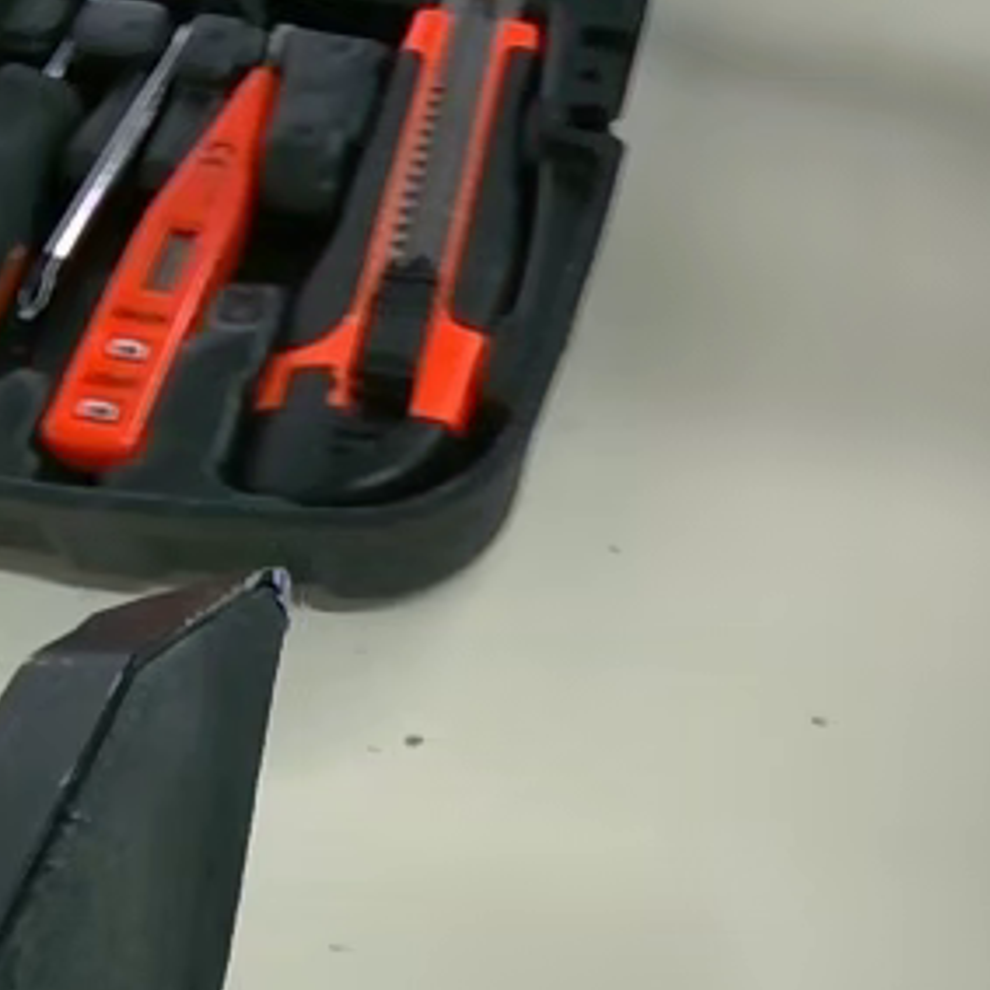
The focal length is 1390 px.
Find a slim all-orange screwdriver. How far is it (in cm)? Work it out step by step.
Pixel: (169, 281)
Edge pixels: (127, 247), (215, 290)
Span in pixels = sqrt((215 - 127)**2 + (290 - 247)**2) = 98 px
True span ~ 1.9 cm
Distance = focal length * true span / span in pixels = 1390 * 1.9 / 98 = 26.9 cm
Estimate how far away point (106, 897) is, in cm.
7.0
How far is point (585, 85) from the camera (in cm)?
28.5
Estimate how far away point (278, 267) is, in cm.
26.6
